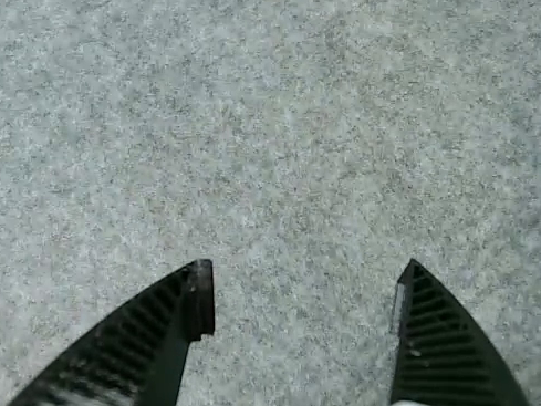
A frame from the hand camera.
The range from the camera to point <142, 164> is 237 mm.
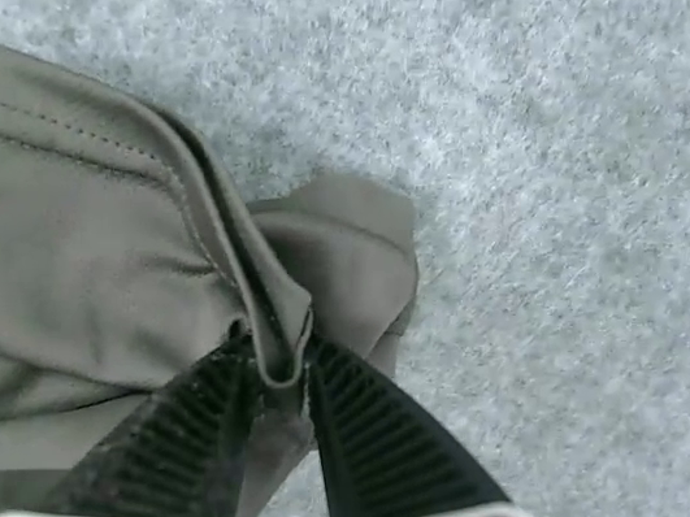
The range from the camera to point <607, 164> is 171 mm.
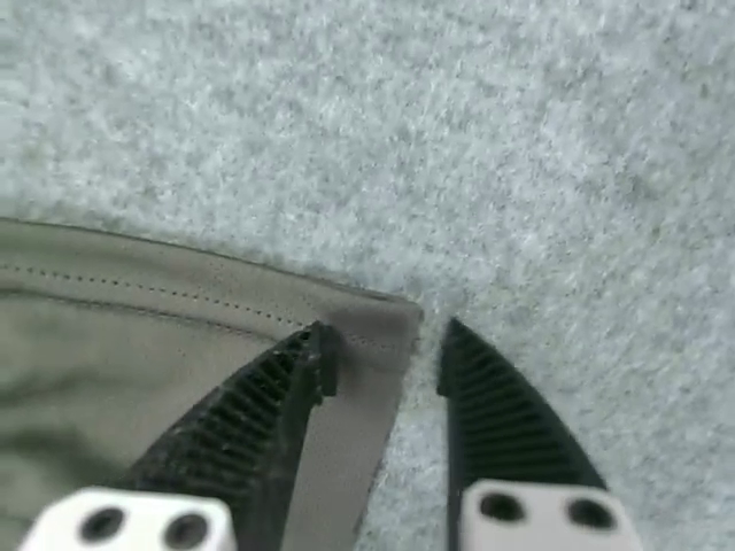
The range from the camera to point <422, 53> is 119 mm.
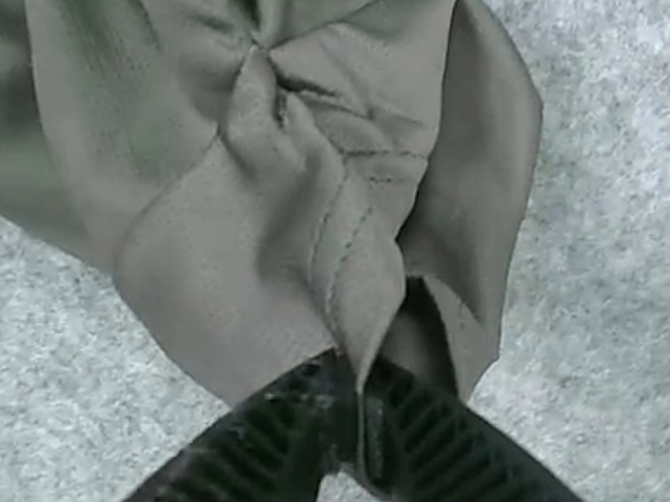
The range from the camera to point <118, 431> is 233 mm.
